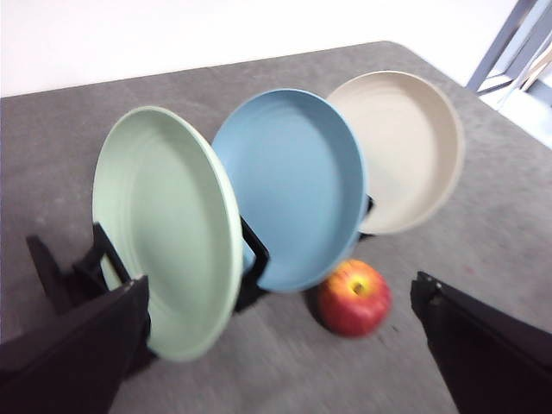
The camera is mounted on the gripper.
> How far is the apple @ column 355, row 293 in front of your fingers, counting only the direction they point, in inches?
8.3
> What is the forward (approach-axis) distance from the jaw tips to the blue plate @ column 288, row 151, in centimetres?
29.3
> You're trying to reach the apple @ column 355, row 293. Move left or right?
right
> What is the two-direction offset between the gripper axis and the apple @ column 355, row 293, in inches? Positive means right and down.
2.8, 5.5
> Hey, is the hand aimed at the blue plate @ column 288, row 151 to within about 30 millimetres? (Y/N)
Y.
